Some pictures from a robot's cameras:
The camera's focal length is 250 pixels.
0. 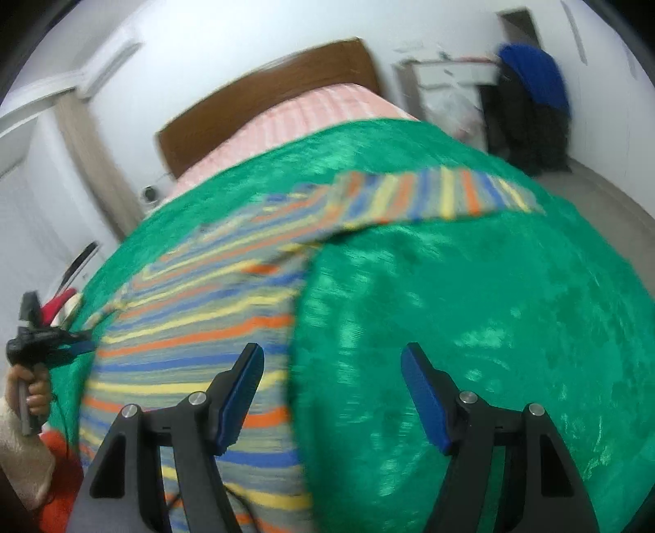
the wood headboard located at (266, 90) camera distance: 141.6 cm.
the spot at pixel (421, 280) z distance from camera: 19.1 cm.
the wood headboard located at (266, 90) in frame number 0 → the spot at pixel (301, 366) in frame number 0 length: 196.6 cm.
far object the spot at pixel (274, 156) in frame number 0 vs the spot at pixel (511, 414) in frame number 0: The spot at pixel (274, 156) in frame number 0.
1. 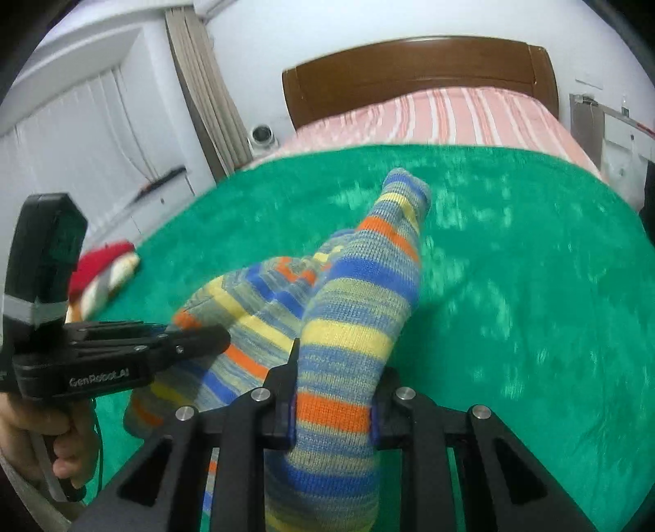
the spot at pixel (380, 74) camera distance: 115.7 cm.
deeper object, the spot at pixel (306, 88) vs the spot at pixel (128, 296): The spot at pixel (306, 88).
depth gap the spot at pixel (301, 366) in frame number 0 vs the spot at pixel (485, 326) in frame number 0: 3.3 cm.
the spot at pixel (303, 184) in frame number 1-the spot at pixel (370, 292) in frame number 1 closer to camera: The spot at pixel (370, 292) in frame number 1.
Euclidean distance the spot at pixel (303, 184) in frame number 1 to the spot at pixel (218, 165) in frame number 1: 196.3 cm.
